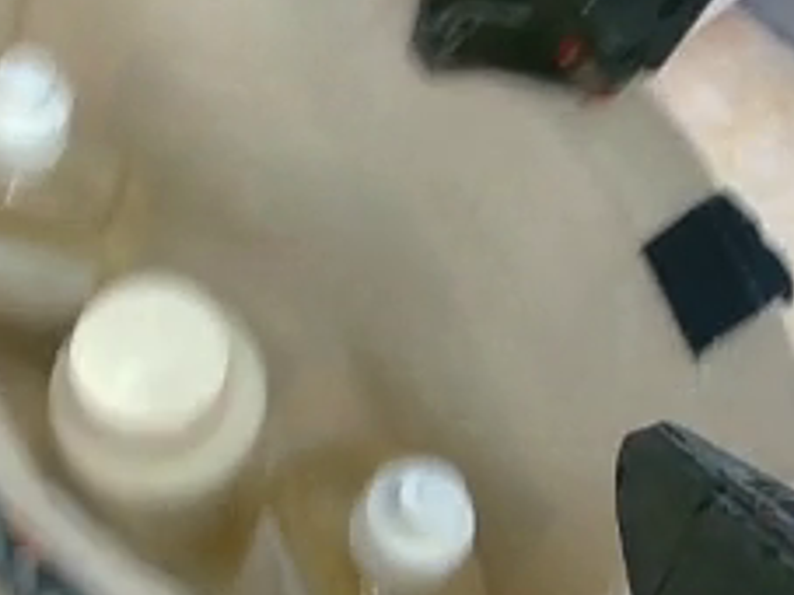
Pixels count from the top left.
Q1. How far away does the canvas bag sit from the point where this was shot? I need it in cm. No need to be exact.
A1. ~44cm.

Q2. How far away does the white cap at (417,509) sit from the point where this was shot? I need it in cm. No need to be exact.
A2. ~35cm.

Q3. For my lab report, what is the width of the white cap at (417,509)? I need it in cm. No need to be exact.
A3. ~3cm.

